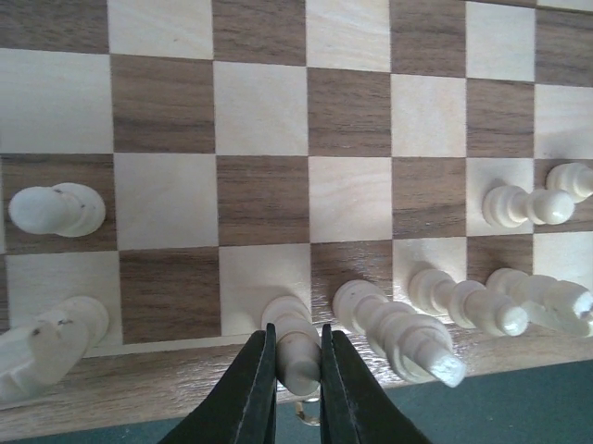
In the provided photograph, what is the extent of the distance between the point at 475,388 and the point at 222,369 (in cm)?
12.2

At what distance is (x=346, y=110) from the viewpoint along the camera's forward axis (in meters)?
0.125

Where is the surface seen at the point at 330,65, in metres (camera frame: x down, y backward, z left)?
(-0.054, -0.123, -0.011)

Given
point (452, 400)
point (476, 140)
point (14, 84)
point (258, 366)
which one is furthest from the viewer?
point (452, 400)

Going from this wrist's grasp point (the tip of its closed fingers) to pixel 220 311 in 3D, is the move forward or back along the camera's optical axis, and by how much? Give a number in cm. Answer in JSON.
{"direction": "forward", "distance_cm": 2.4}

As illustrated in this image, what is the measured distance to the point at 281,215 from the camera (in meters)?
0.122

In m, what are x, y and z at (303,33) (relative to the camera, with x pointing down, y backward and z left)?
(-0.064, -0.121, -0.002)

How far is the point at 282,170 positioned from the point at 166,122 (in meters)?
0.039

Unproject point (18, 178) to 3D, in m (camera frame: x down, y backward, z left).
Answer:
(-0.013, -0.105, 0.082)

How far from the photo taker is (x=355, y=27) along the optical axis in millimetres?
124

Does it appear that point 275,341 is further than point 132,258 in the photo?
No

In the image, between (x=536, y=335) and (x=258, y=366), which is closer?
(x=258, y=366)

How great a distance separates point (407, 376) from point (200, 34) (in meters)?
0.115

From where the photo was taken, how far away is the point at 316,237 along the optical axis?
0.409 ft

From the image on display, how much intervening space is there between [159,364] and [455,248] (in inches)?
4.39

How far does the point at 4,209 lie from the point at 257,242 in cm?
7.4

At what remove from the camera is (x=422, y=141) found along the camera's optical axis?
132 millimetres

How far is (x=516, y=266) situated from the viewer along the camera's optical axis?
0.142m

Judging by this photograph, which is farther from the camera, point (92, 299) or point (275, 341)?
point (92, 299)

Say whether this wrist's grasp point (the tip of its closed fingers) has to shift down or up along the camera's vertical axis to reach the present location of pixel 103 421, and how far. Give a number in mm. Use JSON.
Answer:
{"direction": "down", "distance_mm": 29}

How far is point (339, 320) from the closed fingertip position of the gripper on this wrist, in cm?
3.1

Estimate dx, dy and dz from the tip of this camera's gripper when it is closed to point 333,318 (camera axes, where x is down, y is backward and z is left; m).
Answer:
(0.000, -0.032, -0.012)

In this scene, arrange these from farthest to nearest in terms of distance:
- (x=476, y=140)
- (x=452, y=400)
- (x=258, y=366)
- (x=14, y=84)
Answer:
(x=452, y=400), (x=476, y=140), (x=14, y=84), (x=258, y=366)

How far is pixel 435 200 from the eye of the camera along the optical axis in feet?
0.438

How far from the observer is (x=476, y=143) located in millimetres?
136

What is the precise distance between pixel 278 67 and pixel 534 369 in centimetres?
18.1

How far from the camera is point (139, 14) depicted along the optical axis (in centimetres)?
11.0
